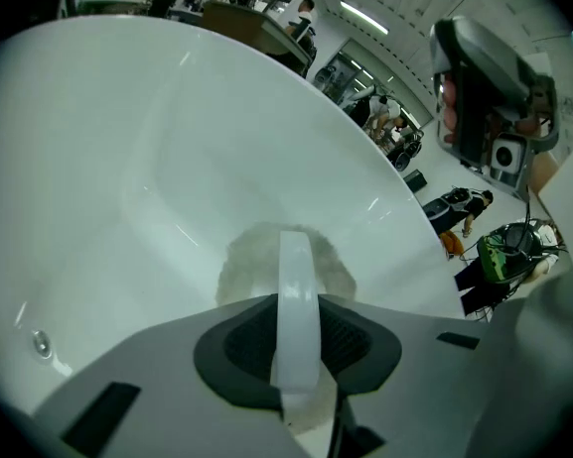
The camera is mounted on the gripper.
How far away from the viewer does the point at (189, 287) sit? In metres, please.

0.398m

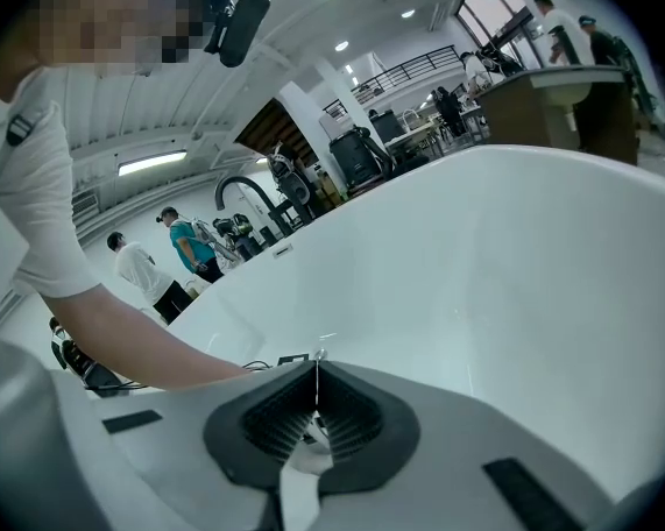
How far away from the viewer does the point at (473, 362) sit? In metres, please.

0.384m

